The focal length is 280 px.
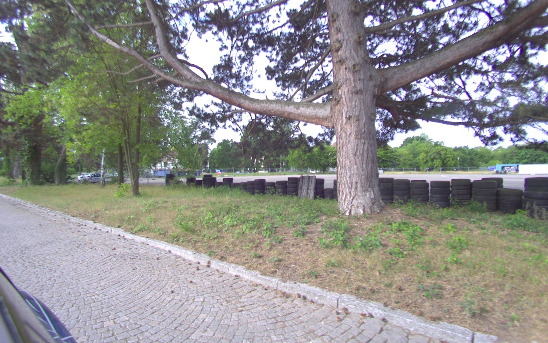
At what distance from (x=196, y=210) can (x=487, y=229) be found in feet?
23.8

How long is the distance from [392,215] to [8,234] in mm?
9129

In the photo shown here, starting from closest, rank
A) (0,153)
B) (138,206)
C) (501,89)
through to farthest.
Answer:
(501,89)
(138,206)
(0,153)

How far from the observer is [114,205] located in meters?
10.8

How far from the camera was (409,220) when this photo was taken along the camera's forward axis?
17.8ft

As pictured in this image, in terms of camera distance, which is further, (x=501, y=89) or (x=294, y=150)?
(x=294, y=150)

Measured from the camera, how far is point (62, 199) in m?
14.0

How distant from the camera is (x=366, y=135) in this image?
5838 millimetres

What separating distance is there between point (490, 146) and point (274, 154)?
754cm

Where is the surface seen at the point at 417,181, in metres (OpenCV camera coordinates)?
(5.75, 0.43, 11.06)

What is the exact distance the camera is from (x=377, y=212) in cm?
563

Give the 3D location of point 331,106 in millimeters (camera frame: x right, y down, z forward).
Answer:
(1474, -1478, 6773)

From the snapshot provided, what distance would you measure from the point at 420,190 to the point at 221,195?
896 cm

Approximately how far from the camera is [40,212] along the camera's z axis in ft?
39.0

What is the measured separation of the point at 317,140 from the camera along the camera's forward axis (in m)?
12.8

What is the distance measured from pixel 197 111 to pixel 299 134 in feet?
15.1

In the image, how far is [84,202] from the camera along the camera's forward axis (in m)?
11.8

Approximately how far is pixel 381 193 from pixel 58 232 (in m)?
8.06

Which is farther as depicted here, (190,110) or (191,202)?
(190,110)

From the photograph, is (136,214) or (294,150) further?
(294,150)

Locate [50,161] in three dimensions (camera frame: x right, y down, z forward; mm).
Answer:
(-24147, -978, 31310)

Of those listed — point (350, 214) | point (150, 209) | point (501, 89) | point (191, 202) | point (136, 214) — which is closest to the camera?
point (350, 214)

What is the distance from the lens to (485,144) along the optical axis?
30.7 feet
